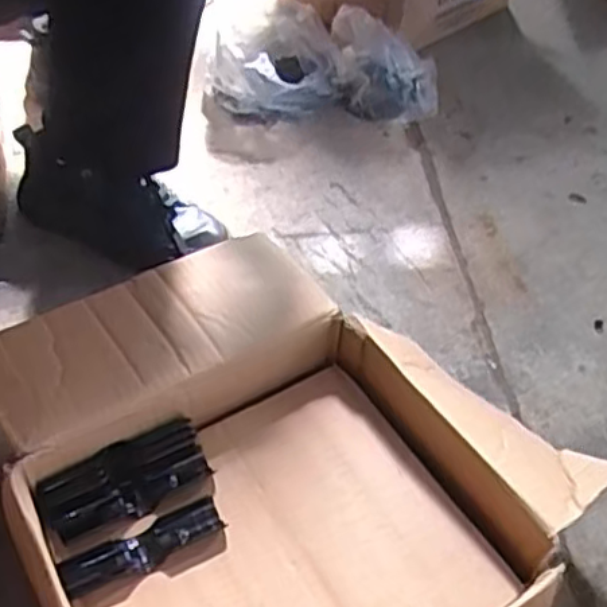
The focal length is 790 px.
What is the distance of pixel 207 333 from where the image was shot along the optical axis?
2.310 feet

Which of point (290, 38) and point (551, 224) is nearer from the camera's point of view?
point (551, 224)

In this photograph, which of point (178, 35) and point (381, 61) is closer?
point (178, 35)

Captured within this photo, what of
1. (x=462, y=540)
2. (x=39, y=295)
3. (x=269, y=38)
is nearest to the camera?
(x=462, y=540)

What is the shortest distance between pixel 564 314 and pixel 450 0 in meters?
0.59

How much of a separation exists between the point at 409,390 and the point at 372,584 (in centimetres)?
16.4

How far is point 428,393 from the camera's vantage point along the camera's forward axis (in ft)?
2.20

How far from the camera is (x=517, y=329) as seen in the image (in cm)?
89.7

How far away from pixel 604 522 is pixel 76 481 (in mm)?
482

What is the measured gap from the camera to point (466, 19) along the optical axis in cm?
130.7

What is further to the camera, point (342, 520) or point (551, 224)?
point (551, 224)

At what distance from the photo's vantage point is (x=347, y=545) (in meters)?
0.64

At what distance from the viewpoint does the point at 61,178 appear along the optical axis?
91.4 cm

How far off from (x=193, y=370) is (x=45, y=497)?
0.15 metres

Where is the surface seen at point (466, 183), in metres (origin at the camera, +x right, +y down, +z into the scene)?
(0.221, -0.162, 1.071)

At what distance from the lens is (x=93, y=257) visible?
0.93 metres

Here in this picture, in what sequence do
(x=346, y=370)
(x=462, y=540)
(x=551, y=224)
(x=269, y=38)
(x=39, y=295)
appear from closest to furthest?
(x=462, y=540) < (x=346, y=370) < (x=39, y=295) < (x=551, y=224) < (x=269, y=38)

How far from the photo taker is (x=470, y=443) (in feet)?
2.07

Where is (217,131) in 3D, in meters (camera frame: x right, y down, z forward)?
(-0.122, -0.244, 1.131)

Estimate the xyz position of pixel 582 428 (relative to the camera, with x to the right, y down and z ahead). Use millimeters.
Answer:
(289, 130, 814)

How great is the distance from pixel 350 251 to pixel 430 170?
20.4 centimetres

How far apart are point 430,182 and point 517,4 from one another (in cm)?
54.9

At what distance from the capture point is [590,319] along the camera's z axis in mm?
913
